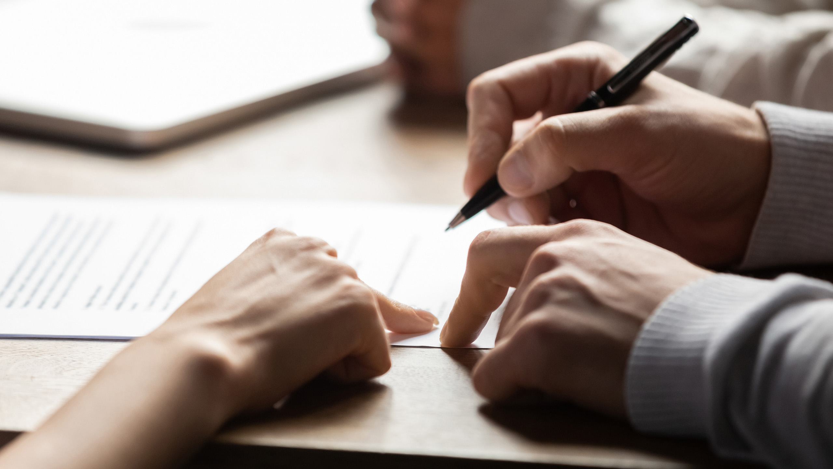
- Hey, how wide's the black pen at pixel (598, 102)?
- Approx. 1.0 cm.
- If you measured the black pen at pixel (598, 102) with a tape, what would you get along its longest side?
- Approx. 15.0 cm.
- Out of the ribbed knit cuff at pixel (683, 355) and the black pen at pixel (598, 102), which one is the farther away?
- The black pen.
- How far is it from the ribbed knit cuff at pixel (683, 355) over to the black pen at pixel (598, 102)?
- Approx. 17.3 cm.
